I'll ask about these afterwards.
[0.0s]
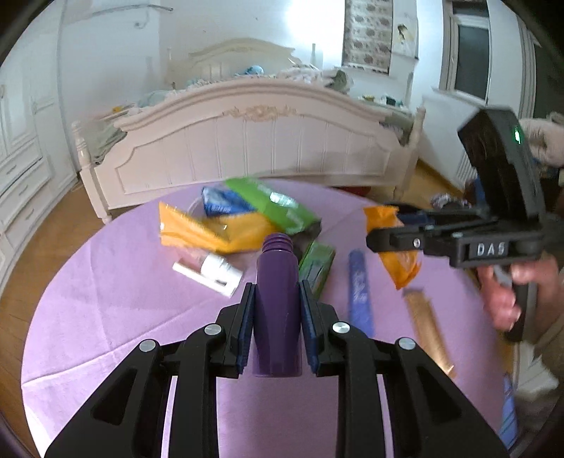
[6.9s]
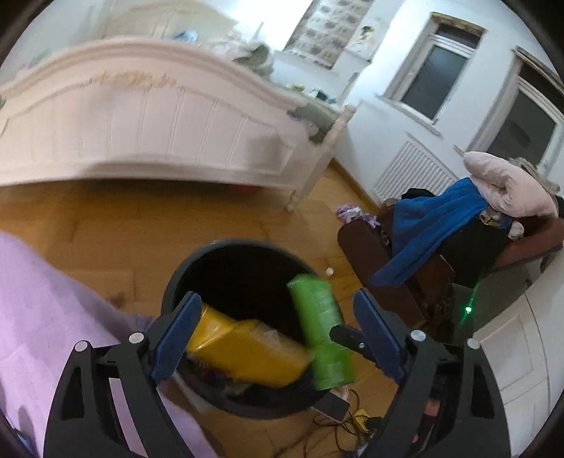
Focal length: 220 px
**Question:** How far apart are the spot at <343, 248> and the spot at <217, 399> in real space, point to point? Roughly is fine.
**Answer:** Estimated: 117 cm.

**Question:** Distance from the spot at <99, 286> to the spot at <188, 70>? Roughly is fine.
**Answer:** Roughly 78 cm in a straight line.

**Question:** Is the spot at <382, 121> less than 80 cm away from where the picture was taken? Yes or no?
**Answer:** No

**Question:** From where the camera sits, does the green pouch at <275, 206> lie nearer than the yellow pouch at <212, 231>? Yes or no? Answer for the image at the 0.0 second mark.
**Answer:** No

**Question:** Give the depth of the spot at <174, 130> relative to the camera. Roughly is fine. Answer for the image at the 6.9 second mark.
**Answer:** 68 cm from the camera.

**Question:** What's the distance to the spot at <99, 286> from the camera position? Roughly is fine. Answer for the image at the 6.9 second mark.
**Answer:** Somewhere near 54 cm.

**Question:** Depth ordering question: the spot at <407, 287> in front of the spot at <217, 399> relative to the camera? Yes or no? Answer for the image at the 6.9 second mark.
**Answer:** No

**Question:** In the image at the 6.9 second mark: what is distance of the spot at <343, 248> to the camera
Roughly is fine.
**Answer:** 125 cm from the camera.

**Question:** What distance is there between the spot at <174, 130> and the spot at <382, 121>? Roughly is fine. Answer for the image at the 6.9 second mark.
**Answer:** It comes to 180 cm.

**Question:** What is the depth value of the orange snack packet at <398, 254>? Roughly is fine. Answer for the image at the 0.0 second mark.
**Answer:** It's about 14 cm away.

